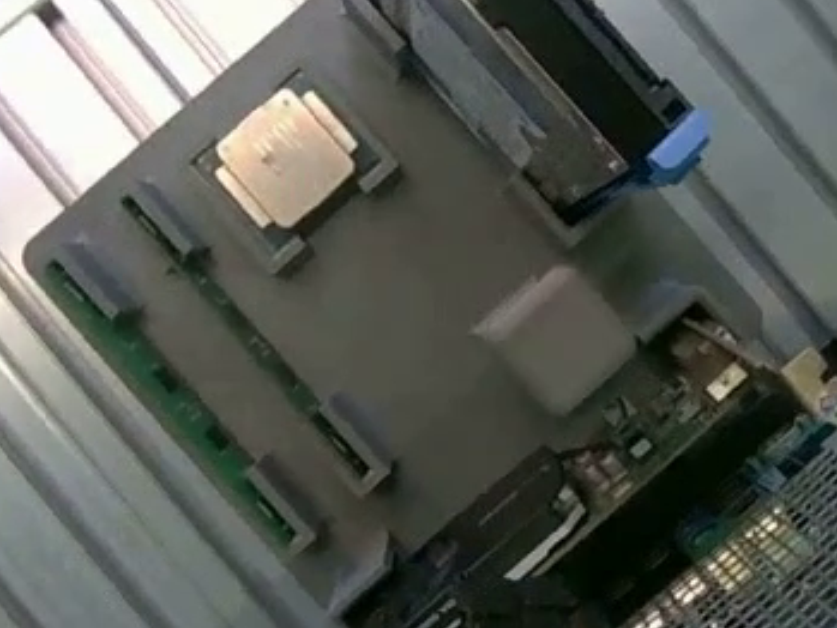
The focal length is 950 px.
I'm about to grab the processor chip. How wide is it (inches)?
1.9 in
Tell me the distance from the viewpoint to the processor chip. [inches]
14.1 in
